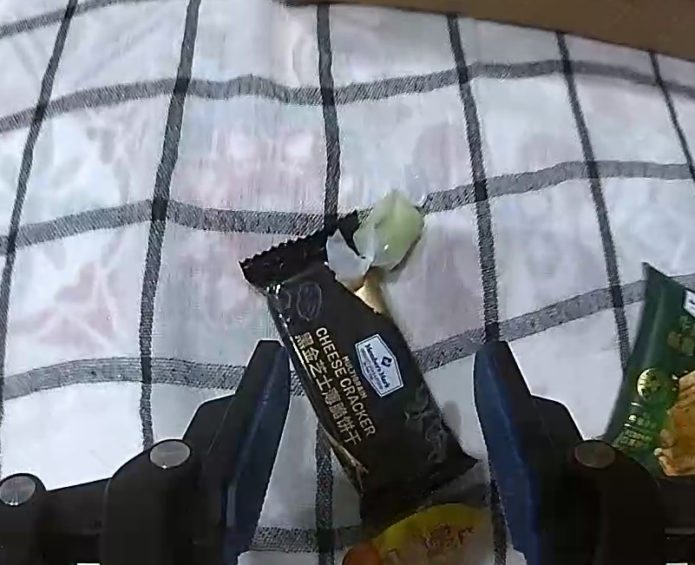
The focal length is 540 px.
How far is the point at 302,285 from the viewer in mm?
165

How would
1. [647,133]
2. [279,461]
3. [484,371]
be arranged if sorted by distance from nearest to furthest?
[484,371]
[279,461]
[647,133]

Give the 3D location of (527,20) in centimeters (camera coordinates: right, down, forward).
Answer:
(8.2, -11.9, 21.3)

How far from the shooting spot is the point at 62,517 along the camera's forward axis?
2.84 inches

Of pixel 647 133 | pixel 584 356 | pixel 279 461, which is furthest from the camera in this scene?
pixel 647 133

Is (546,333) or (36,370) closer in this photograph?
(36,370)

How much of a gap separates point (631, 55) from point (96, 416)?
28.5cm

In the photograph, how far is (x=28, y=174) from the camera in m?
0.172

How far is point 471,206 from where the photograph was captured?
193mm

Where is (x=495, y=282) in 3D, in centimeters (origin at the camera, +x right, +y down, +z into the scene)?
(5.3, 0.1, 18.6)

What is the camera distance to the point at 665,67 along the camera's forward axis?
22.9 cm

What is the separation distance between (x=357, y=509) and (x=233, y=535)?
9.2 cm

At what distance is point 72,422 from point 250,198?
9.9cm

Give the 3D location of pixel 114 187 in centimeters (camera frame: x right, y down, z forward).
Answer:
(-8.4, -3.2, 17.6)

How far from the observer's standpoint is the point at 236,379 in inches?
6.58

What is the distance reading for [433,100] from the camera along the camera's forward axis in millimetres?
202

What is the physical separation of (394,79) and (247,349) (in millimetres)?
119

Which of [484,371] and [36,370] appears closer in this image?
[484,371]

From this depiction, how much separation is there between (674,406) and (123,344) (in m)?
0.198

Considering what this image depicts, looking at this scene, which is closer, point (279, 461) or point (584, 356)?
point (279, 461)

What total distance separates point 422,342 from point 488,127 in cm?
9.1

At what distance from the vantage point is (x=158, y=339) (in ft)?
0.542

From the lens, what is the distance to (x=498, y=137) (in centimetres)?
20.1
